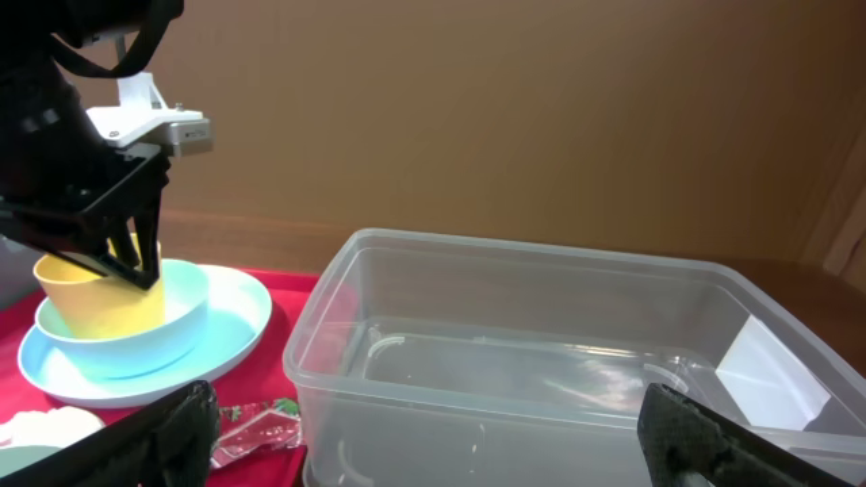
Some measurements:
Question: Does the red tray at column 257, row 383 come after or before the image centre in a left-to-right scan? Return JSON.
Answer: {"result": "before"}

Question: If you swept your gaze across the photo from one side edge to the other, which edge, left or right, should you start from to reach the small yellow cup at column 106, row 309 as early as possible? Return JSON.
Answer: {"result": "left"}

Question: Of the right or left border of the picture, which does the pale blue bowl at column 130, row 356 sit away from? Return JSON.
Answer: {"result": "right"}

Question: Suppose two grippers wait at opposite side edges of the image. Which one, right or left, has the longer reach to the small yellow cup at column 106, row 309? Return JSON.
Answer: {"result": "right"}

